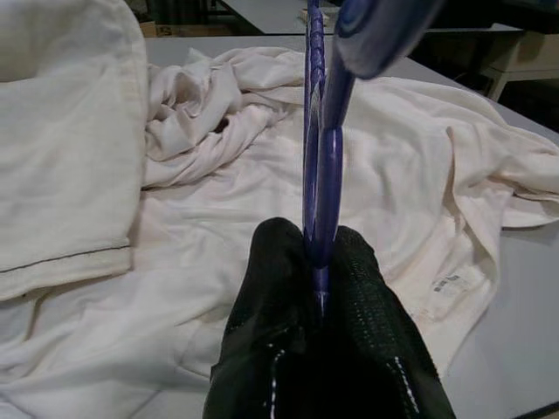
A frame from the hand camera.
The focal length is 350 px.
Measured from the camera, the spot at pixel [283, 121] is 359 millimeters away.
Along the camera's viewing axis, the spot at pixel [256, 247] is 79 millimeters out.
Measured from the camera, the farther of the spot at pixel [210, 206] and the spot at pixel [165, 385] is the spot at pixel [210, 206].
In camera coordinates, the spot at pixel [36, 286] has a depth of 170 millimeters.
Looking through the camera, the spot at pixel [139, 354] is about 165 millimeters away.
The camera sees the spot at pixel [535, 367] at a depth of 186 millimeters.
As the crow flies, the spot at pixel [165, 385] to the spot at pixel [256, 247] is 117 millimeters.
